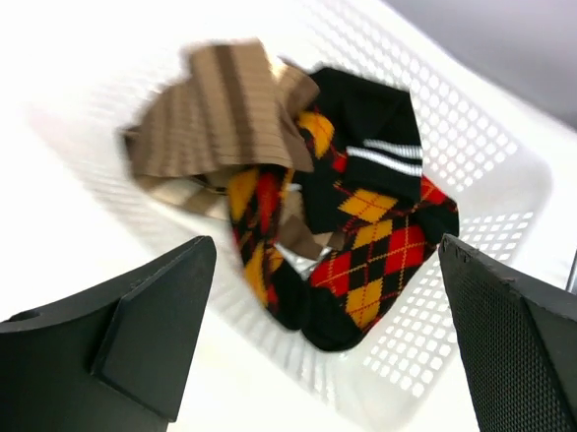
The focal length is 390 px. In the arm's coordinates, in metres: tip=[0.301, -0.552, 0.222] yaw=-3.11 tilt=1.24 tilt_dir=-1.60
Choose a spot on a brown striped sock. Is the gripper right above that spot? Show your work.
Brown striped sock: pixel (212, 107)
Spot straight below the gripper: (290, 292)
Offset right in the picture ≈ -0.056 m
Offset up in the picture ≈ 0.092 m
Picture right, in the arm's axes = (cos(yaw), sin(yaw)) = (cos(-3.11), sin(-3.11)) = (-1.000, -0.032)
Picture up, in the arm's axes = (-sin(yaw), cos(yaw)) = (0.032, -1.000)
Move = offset right · picture right + offset up · picture up = -0.056 · (-1.000, -0.032) + 0.092 · (0.032, -1.000) = (0.059, -0.090) m
Goal = tip + move = (0.301, -0.552) + (0.059, -0.090) = (0.360, -0.642) m
Distance to move = √(0.059² + (-0.090)²) = 0.108 m
Lined up (within 0.02 m)? 0.108 ≥ 0.02, so no
